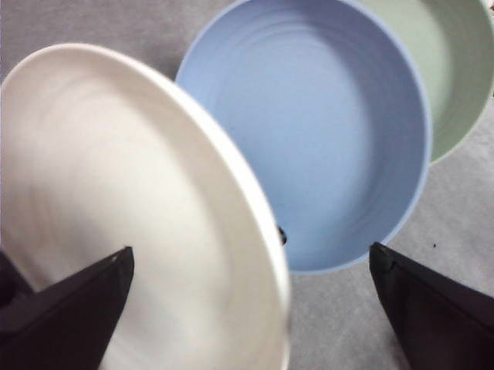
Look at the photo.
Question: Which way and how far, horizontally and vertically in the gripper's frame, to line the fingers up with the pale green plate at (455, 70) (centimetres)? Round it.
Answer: Shift 18 cm right and 6 cm up.

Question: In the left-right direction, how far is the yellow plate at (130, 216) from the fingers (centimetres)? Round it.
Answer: Maybe 6 cm left.

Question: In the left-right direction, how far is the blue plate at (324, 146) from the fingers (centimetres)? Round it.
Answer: Maybe 5 cm right.

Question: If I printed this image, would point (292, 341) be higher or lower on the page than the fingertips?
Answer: Point (292, 341) is lower in the image.

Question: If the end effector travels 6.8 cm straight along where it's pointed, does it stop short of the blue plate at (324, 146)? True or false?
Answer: True

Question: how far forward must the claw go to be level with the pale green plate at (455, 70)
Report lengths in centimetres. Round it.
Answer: Still 22 cm.

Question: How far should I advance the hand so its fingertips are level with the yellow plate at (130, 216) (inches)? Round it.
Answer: Approx. 2 in.

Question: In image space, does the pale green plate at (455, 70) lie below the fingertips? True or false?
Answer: False.

